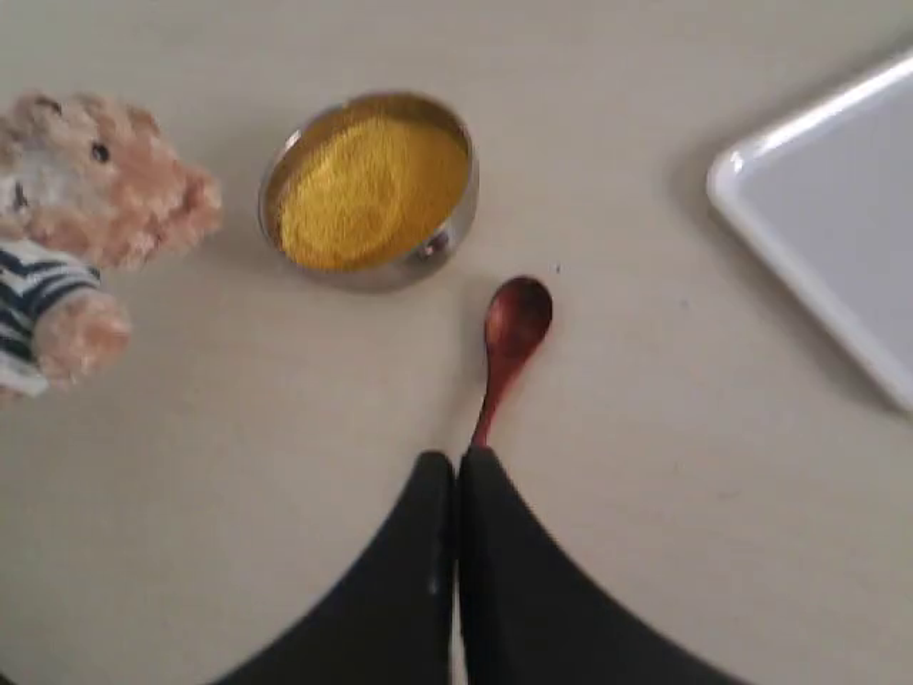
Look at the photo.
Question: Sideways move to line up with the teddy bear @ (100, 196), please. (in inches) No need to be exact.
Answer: 8 inches left

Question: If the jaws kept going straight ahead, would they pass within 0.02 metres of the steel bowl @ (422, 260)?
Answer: no

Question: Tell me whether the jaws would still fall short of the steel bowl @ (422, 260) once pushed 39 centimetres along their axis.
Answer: no

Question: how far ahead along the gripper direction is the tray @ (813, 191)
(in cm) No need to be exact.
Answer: about 30 centimetres

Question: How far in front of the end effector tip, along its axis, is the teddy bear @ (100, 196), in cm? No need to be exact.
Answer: about 30 centimetres

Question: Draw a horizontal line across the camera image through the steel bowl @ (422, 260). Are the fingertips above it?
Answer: no

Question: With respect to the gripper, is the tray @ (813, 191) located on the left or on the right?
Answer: right

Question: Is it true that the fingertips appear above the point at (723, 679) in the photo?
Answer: yes

